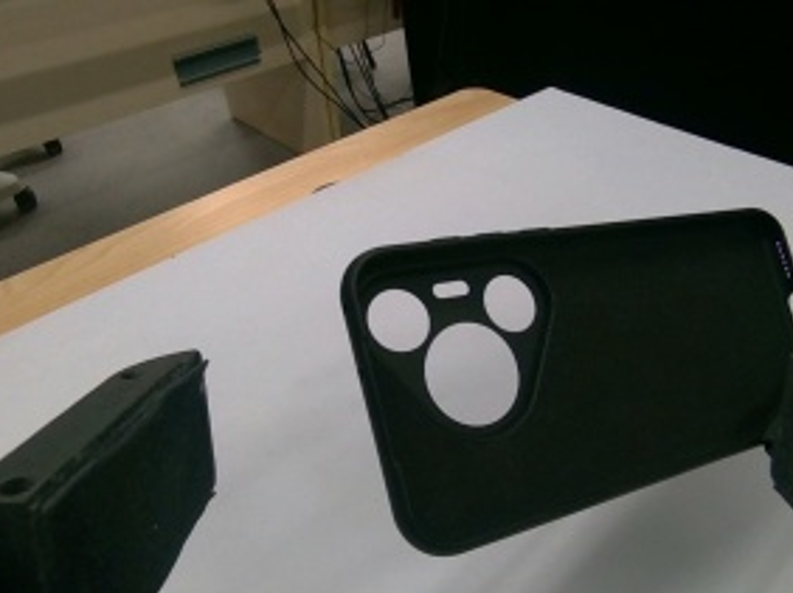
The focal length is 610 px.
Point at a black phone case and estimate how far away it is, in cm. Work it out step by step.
Position in the image: (653, 347)
Edges: (556, 230), (622, 492)
Apparent span = sqrt((622 - 556)^2 + (492 - 230)^2) = 270 px
Physical span: about 7.8 cm
Depth = focal length * physical span / apparent span = 610 * 7.8 / 270 = 17.6 cm
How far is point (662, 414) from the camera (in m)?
0.185
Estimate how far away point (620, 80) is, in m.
1.067
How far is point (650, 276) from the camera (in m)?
0.197
